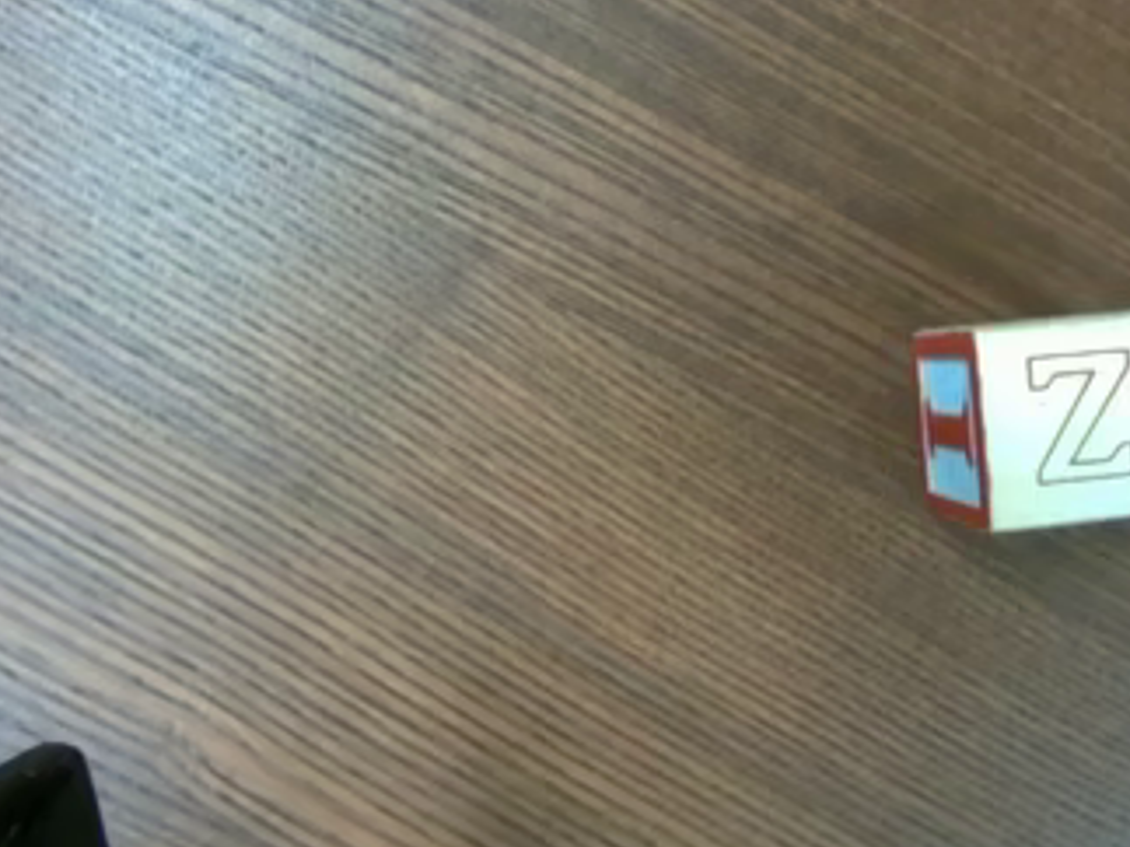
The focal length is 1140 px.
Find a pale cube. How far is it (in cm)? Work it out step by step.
Position in the image: (1051, 390)
Endpoints: (1042, 319), (1060, 524)
Span in pixels = √((1060 − 1042)² + (524 − 319)²) = 206 px
True span ≈ 3.0 cm
Depth = focal length × true span / span in pixels = 1140 × 3.0 / 206 = 16.6 cm
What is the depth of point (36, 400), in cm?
18.0
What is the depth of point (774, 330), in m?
0.191
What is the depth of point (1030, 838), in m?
0.198
